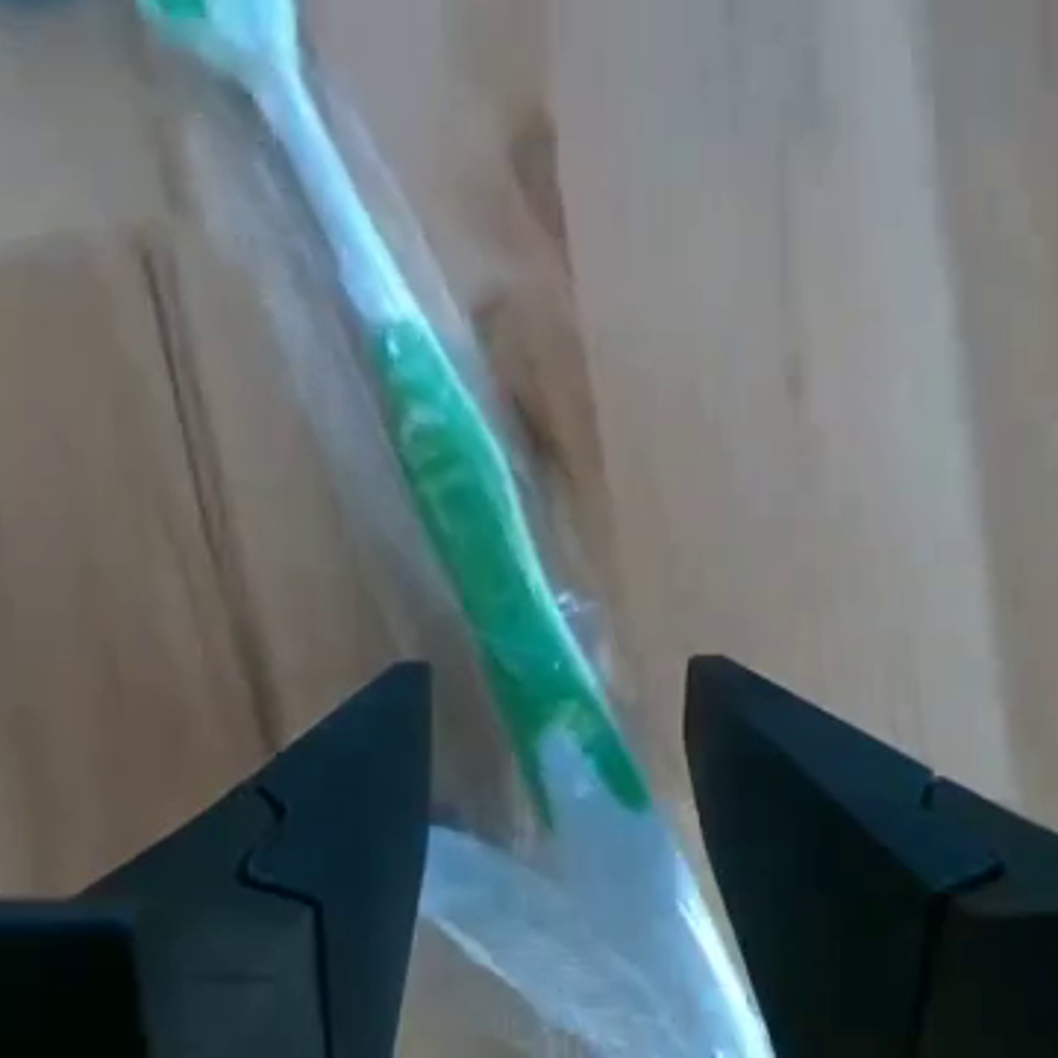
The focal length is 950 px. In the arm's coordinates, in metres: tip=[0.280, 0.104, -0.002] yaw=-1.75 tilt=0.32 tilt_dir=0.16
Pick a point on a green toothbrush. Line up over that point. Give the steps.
Green toothbrush: at (465, 504)
Going straight down, the gripper lands at: (575, 683)
Error right in the picture ~ -0.013 m
Error up in the picture ~ 0.021 m
Picture right, in the arm's axes = (cos(yaw), sin(yaw)) = (cos(-1.75), sin(-1.75)) = (-0.178, -0.984)
Picture up, in the arm's axes = (-sin(yaw), cos(yaw)) = (0.984, -0.178)
Move = error right * picture right + error up * picture up = -0.013 * (-0.178, -0.984) + 0.021 * (0.984, -0.178) = (0.023, 0.009) m
New position = tip + move = (0.280, 0.104) + (0.023, 0.009) = (0.303, 0.113) m
Length of the move = sqrt(0.023**2 + 0.009**2) = 0.025 m
Lined up before the move (within 0.02 m)? 0.025 >= 0.02, so no
